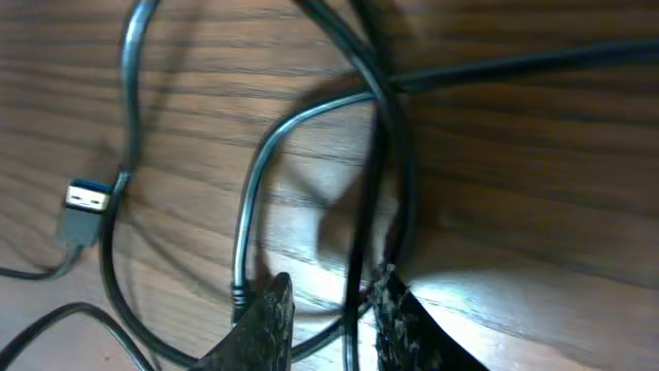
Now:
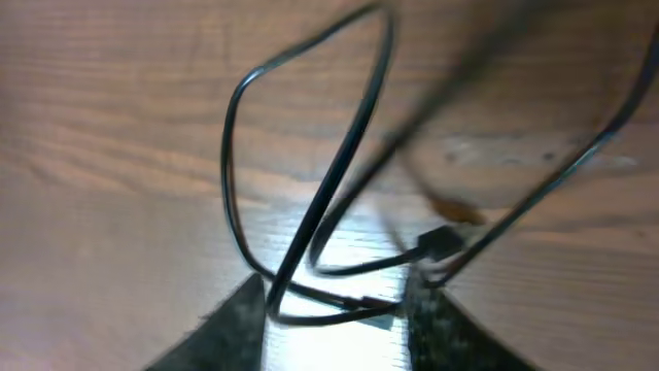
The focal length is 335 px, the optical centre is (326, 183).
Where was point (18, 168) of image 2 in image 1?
[27, 231]
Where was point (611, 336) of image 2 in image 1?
out of view
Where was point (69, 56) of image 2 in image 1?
[71, 61]
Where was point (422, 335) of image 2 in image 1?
on the gripper
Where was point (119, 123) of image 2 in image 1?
[171, 189]
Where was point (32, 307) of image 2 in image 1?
out of view
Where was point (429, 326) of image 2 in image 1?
on the gripper
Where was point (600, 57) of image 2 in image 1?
out of view
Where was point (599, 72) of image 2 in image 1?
out of view
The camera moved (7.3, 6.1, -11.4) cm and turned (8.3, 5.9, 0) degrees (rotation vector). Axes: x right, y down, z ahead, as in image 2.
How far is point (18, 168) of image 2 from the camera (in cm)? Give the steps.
In image 1: (27, 231)
Lens distortion: small
With the camera's turn undone = (27, 231) rotated by (-8.3, -5.9, 0) degrees = (-54, 290)
Disparity in y = 290 − 168 = 122 px
Pixels from centre = 290 − 183 = 107 px
Depth = (focal length × move down − pixels from centre × move ahead) ÷ disparity = (335 × 6.1 − 107 × (-11.4)) ÷ 122 = (2043.5 − (-1219.8)) ÷ 122 = 3263.3 ÷ 122 = 26.7 cm
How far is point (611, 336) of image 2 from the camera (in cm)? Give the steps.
In image 1: out of view, so can't triangulate
Depth ≈ 16.9 cm
